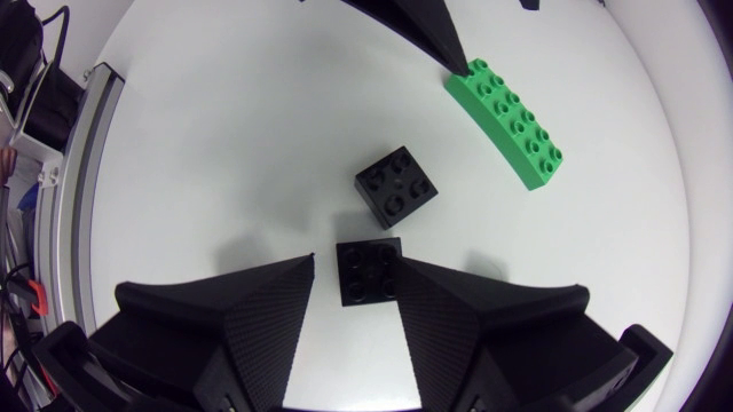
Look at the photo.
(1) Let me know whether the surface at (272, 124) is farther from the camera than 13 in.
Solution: no
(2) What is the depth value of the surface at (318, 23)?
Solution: 7.0 in
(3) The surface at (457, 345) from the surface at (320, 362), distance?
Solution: 4.1 in
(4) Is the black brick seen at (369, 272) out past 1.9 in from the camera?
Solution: yes
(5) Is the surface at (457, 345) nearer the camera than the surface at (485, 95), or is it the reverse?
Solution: the surface at (457, 345)
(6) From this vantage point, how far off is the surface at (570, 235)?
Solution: 5.8 in
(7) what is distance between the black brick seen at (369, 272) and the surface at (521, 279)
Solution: 4.1 in
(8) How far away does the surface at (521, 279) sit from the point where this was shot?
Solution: 5.5 in
